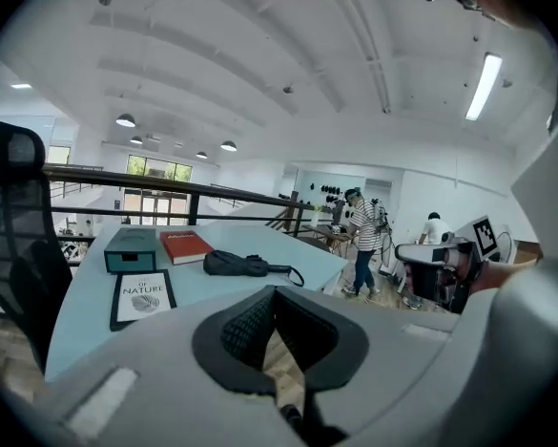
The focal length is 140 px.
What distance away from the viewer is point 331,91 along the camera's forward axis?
247.2cm

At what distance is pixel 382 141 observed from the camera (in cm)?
255.9

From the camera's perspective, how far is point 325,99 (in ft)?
9.291

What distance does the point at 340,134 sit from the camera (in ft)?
10.545

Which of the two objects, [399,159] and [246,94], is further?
[246,94]

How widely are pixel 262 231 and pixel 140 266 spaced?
0.893 metres

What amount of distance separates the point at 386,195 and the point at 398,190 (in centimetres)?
58.1

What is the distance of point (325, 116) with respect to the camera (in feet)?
11.223

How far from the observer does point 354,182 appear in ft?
15.658

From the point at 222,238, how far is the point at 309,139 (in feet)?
13.368

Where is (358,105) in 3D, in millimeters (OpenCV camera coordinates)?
(1986, -2859, 2665)

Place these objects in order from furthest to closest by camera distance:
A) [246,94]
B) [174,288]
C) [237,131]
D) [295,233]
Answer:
[237,131], [246,94], [295,233], [174,288]

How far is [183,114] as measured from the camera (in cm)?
368.1

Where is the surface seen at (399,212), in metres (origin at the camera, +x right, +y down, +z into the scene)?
(2.357, -0.191, 2.375)

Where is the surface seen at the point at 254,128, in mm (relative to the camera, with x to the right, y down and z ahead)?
(-926, -3646, 4827)

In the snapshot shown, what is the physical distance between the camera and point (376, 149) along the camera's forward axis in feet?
8.743

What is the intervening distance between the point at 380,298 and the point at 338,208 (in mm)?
2056

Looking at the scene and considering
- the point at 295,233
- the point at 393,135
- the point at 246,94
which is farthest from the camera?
the point at 246,94

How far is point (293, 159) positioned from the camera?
13.537 feet

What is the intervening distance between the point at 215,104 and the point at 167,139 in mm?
2847

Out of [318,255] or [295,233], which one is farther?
[295,233]

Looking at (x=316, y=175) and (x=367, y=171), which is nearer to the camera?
(x=367, y=171)

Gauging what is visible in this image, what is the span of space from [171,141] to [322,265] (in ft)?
23.299
